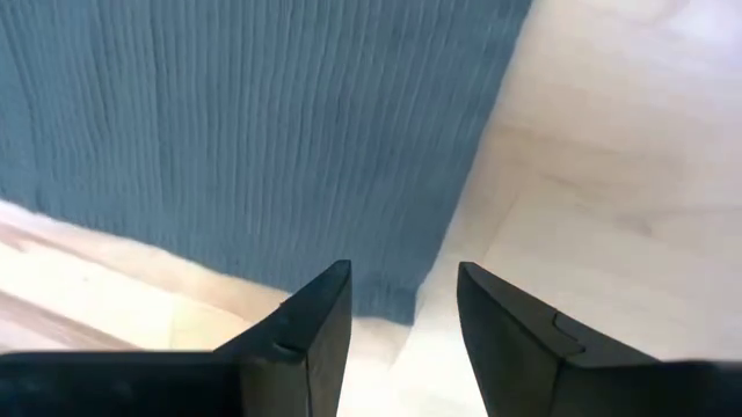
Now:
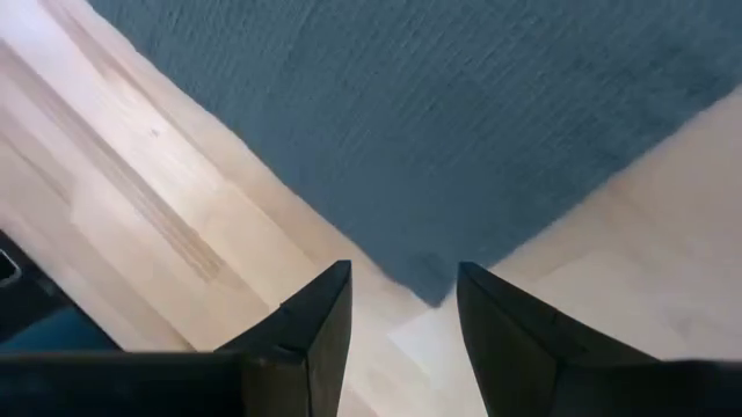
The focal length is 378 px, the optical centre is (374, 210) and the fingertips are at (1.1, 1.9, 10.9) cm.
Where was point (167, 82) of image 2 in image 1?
[75, 228]
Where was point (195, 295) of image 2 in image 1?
out of view
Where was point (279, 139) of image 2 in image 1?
[195, 232]
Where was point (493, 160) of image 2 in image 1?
[378, 159]
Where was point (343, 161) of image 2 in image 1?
[257, 225]
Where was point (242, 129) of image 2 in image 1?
[159, 238]
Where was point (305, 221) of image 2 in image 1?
[258, 300]
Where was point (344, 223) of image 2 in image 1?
[291, 281]
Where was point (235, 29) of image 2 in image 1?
[105, 150]
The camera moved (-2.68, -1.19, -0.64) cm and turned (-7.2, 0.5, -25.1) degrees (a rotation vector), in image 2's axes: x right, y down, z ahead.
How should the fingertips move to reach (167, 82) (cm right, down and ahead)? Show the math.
In image 1: (75, 228)
Lens distortion: small
Corrected for the turn = (75, 228) rotated by (7.2, -0.5, 25.1) degrees = (94, 48)
Disparity in x = 94 − 167 = -73 px
Pixels from centre = 94 − 374 = -280 px
Depth = (focal length × move right − pixels from centre × move ahead) ÷ disparity = (378 × (-2.68) − (-280) × (-0.64)) ÷ (-73) = (-1013.04 − 179.2) ÷ (-73) = -1192.24 ÷ (-73) = 16.3 cm
Right of the camera = (x − centre x) × depth ÷ focal length = (167 − 374) × 16.3 ÷ 378 = -8.9 cm
Down from the camera = (y − centre y) × depth ÷ focal length = (82 − 210) × 16.3 ÷ 378 = -5.5 cm
From the fingertips = (right, down, depth) − fingertips = (-8.9, -5.5, 16.3) − (1.1, 1.9, 10.9) = (-10.0, -7.4, 5.4) cm
Between the fingers? no
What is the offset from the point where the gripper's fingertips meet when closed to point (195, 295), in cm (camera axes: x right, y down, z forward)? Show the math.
In image 1: out of view, so can't triangulate
Estimated depth ≈ 22.1 cm
Right of the camera ≈ -10.6 cm
Down from the camera ≈ 5.1 cm
From the fingertips = (right, down, depth) − fingertips = (-10.6, 5.1, 22.1) − (1.1, 1.9, 10.9) = (-11.7, 3.2, 11.2) cm
Between the fingers? no
